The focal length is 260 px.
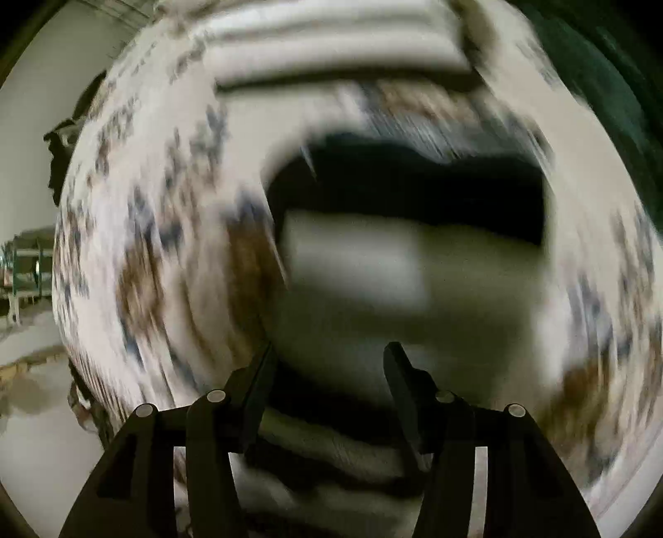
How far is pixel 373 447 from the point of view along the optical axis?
0.685 ft

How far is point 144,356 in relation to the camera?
305 millimetres

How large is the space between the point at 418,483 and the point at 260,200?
0.343 meters

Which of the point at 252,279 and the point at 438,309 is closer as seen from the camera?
the point at 438,309

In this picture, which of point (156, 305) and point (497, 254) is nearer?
point (497, 254)

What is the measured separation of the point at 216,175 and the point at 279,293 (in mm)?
161

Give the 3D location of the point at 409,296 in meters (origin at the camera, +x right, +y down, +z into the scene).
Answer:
(0.066, 0.012, 0.201)

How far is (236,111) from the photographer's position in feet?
0.826

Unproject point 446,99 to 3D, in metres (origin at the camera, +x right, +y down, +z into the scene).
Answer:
(0.119, -0.182, 0.186)

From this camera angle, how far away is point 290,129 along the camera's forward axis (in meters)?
0.235

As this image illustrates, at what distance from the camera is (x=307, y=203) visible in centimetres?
22.8

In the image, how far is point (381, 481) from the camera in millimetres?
206

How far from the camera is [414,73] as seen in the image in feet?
0.588

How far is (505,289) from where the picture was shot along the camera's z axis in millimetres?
177

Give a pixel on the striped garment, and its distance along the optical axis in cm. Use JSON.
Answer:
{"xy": [406, 248], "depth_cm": 20.2}

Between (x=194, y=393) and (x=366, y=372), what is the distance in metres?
0.222

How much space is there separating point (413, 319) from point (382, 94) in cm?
22.4
